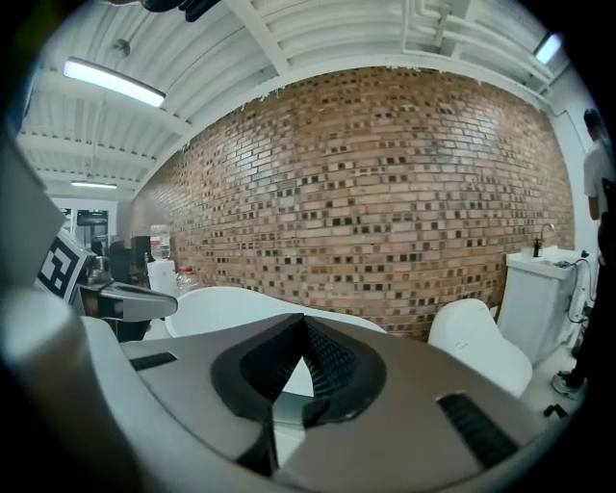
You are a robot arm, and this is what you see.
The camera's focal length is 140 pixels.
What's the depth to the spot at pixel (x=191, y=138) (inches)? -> Roughly 58.2 inches.
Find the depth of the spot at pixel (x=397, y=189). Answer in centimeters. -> Roughly 80.8 centimeters.
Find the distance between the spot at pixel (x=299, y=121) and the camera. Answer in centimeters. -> Roughly 98.2 centimeters.
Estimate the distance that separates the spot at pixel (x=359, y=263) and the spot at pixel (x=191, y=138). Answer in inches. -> Roughly 103.0 inches.
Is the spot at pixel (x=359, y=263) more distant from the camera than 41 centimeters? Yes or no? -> Yes.
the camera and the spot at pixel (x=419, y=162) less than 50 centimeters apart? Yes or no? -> No.
